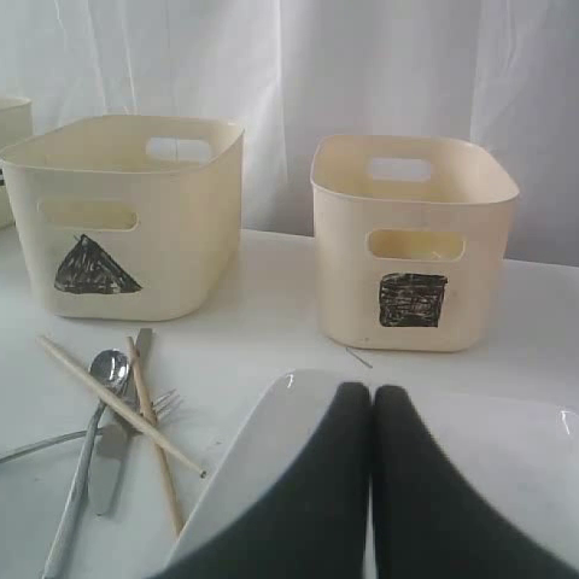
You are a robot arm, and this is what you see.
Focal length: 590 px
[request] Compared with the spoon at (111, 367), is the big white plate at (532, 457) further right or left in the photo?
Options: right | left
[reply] right
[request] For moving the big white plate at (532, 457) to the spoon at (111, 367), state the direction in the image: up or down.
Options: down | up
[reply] up
